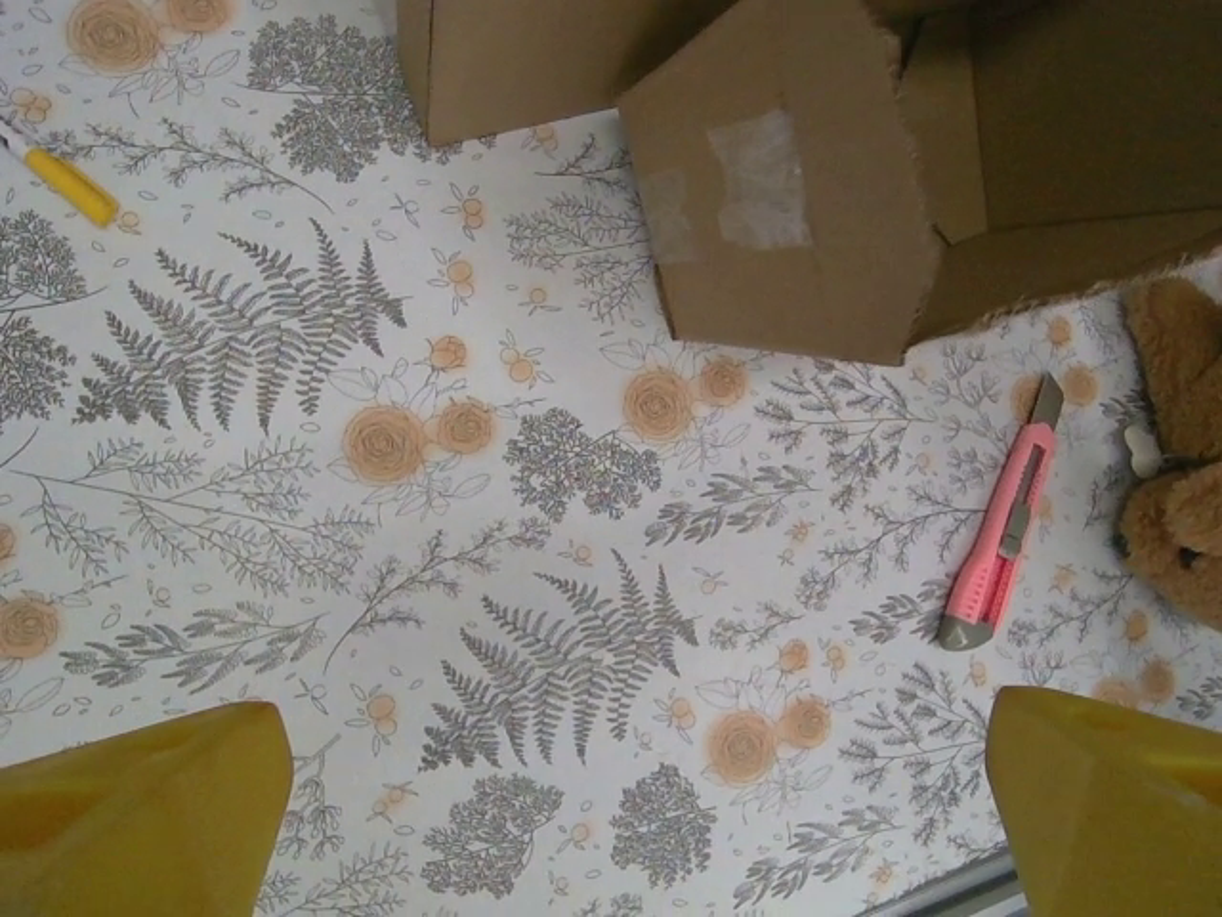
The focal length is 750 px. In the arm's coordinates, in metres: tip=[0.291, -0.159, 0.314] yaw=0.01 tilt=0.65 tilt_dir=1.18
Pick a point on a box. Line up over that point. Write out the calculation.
Box: at (489, 65)
Going straight down, the gripper lands at: (461, 606)
Gap right in the image ≈ 0.001 m
Gap up in the image ≈ 0.239 m
Image right, in the arm's axes = (cos(yaw), sin(yaw)) = (cos(0.01), sin(0.01)) = (1.000, 0.010)
Image up, in the arm's axes = (-sin(yaw), cos(yaw)) = (-0.010, 1.000)
Move = gap right × image right + gap up × image up = 0.001 × (1.000, 0.010) + 0.239 × (-0.010, 1.000) = (-0.001, 0.239) m
Target = tip + move = (0.291, -0.159) + (-0.001, 0.239) = (0.290, 0.080) m
Distance to move = √((-0.001)² + 0.239²) = 0.239 m
Lined up before moving (within 0.02 m)? 0.239 ≥ 0.02, so no
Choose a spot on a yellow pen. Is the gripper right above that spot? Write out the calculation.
Yellow pen: at (62, 176)
Going straight down, the gripper lands at: (461, 606)
Gap right in the image ≈ -0.188 m
Gap up in the image ≈ 0.201 m
Image right, in the arm's axes = (cos(yaw), sin(yaw)) = (cos(0.01), sin(0.01)) = (1.000, 0.010)
Image up, in the arm's axes = (-sin(yaw), cos(yaw)) = (-0.010, 1.000)
Move = gap right × image right + gap up × image up = -0.188 × (1.000, 0.010) + 0.201 × (-0.010, 1.000) = (-0.190, 0.199) m
Target = tip + move = (0.291, -0.159) + (-0.190, 0.199) = (0.101, 0.040) m
Distance to move = √((-0.190)² + 0.199²) = 0.275 m
Lined up (within 0.02 m)? 0.275 ≥ 0.02, so no
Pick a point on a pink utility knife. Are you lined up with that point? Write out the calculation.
Pink utility knife: at (986, 581)
Going straight down, the gripper lands at: (461, 606)
Gap right in the image ≈ 0.309 m
Gap up in the image ≈ 0.007 m
Image right, in the arm's axes = (cos(yaw), sin(yaw)) = (cos(0.01), sin(0.01)) = (1.000, 0.010)
Image up, in the arm's axes = (-sin(yaw), cos(yaw)) = (-0.010, 1.000)
Move = gap right × image right + gap up × image up = 0.309 × (1.000, 0.010) + 0.007 × (-0.010, 1.000) = (0.309, 0.010) m
Target = tip + move = (0.291, -0.159) + (0.309, 0.010) = (0.600, -0.149) m
Distance to move = √(0.309² + 0.010²) = 0.309 m
Lined up (within 0.02 m)? 0.309 ≥ 0.02, so no
